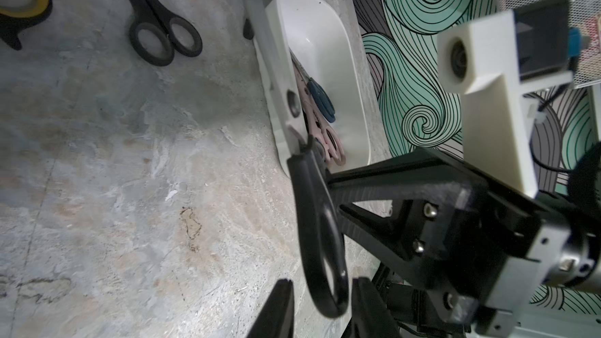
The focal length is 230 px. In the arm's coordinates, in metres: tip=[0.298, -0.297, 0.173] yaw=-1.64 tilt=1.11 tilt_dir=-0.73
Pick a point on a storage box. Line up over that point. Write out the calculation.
Storage box: pixel (319, 21)
Spot straight below the gripper: (323, 288)
Gap right in the picture ≈ 0.126 m
Gap up in the picture ≈ 0.316 m
Picture right, in the arm's axes = (cos(yaw), sin(yaw)) = (cos(-1.64), sin(-1.64)) = (-0.069, -0.998)
Picture up, in the arm's axes = (-sin(yaw), cos(yaw)) = (0.998, -0.069)
Move = gap right × picture right + gap up × picture up = 0.126 × (-0.069, -0.998) + 0.316 × (0.998, -0.069) = (0.307, -0.148) m
Target = tip + move = (0.298, -0.297) + (0.307, -0.148) = (0.605, -0.445) m
Length of the move = √(0.307² + (-0.148)²) = 0.341 m
Lined up already (within 0.02 m)? 0.341 ≥ 0.02, so no
